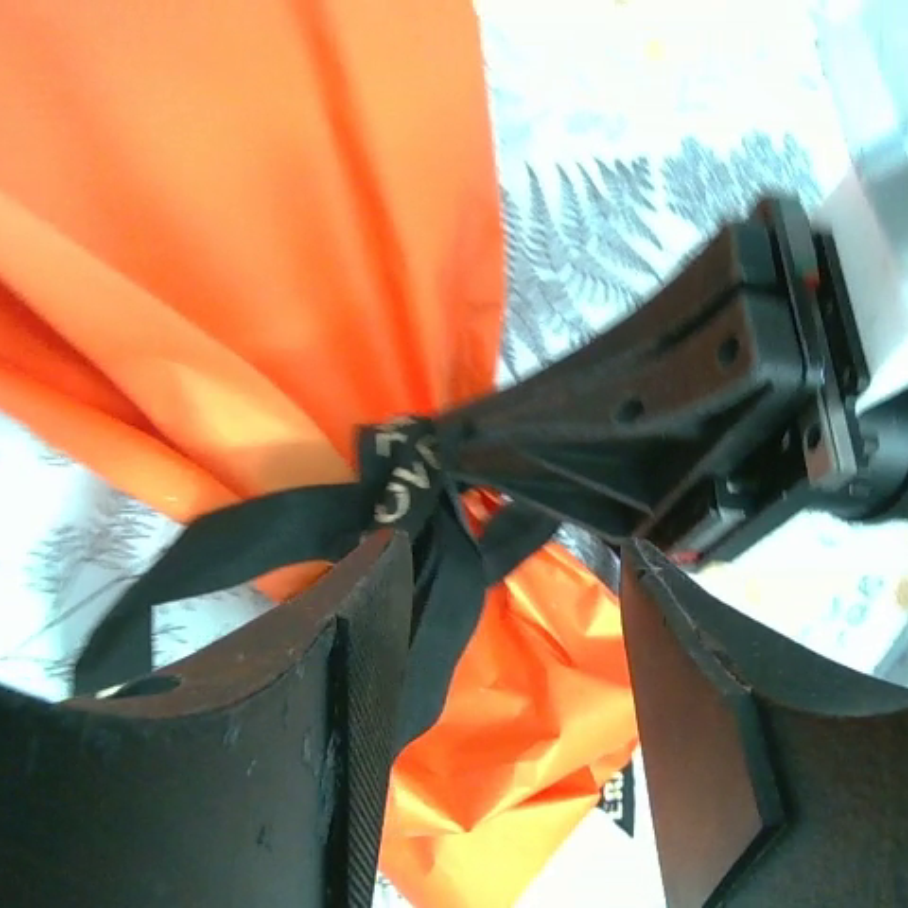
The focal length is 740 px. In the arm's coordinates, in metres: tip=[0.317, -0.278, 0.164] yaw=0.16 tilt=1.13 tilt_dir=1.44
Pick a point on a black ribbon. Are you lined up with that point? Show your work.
Black ribbon: at (407, 490)
Where the gripper would land, going straight down: (304, 567)
Error right in the image ≈ 0.004 m
Error up in the image ≈ 0.020 m
Image right, in the arm's axes = (cos(yaw), sin(yaw)) = (cos(0.16), sin(0.16)) = (0.987, 0.159)
Image up, in the arm's axes = (-sin(yaw), cos(yaw)) = (-0.159, 0.987)
Move = error right * image right + error up * image up = 0.004 * (0.987, 0.159) + 0.020 * (-0.159, 0.987) = (0.001, 0.020) m
New position = tip + move = (0.317, -0.278) + (0.001, 0.020) = (0.318, -0.258) m
Length of the move = sqrt(0.001^2 + 0.020^2) = 0.02002 m
Lined up (within 0.02 m)? 0.02002 >= 0.02, so no
